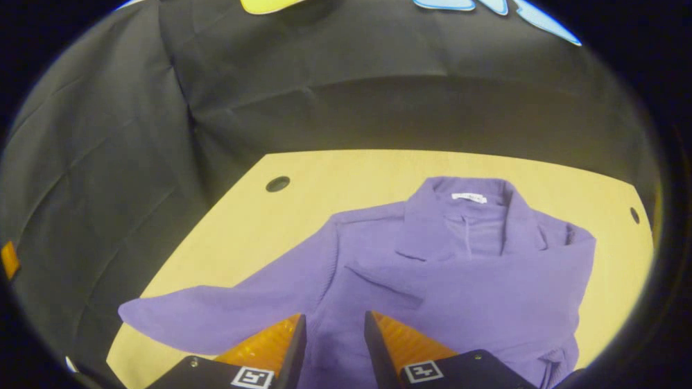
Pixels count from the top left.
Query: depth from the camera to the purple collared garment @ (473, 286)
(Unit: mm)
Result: 181 mm
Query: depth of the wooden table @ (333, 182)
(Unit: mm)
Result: 416 mm
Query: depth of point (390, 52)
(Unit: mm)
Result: 330 mm
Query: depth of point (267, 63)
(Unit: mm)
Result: 401 mm
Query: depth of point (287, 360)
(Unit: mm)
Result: 73 mm
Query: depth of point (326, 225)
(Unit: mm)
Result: 313 mm
